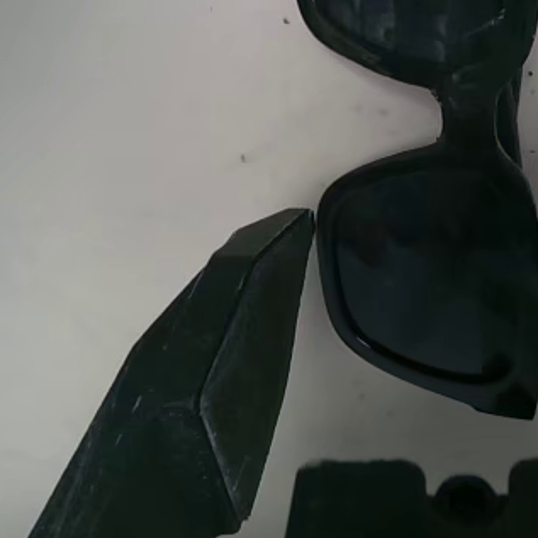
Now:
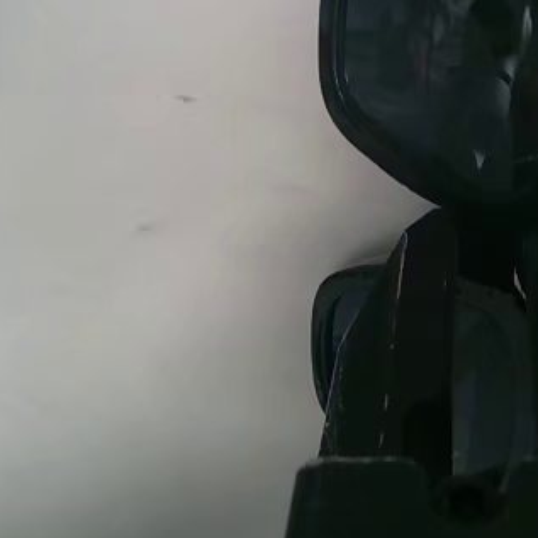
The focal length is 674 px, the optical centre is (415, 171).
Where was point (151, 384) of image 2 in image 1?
hidden
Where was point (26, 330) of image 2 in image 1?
[134, 258]
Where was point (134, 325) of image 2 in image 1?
hidden
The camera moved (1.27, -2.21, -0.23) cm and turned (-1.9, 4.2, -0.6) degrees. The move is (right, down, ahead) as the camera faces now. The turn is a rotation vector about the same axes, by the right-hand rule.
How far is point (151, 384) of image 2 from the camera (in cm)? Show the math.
Match in image 1: hidden, so can't triangulate
Estimated depth ~ 16.2 cm
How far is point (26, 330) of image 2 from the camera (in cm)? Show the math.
Match in image 1: (134, 258)
Lens distortion: small
Corrected for the turn = (134, 258) rotated by (1.9, -4.2, 0.6) degrees = (74, 235)
Disparity in y = 235 - 330 = -95 px
Pixels from centre = 235 - 171 = 64 px
Depth = (focal length * move down - pixels from centre * move ahead) / disparity = (674 * (-2.21) - 64 * (-0.23)) / (-95) = (-1489.54 - (-14.72)) / (-95) = -1474.82 / (-95) = 15.5 cm
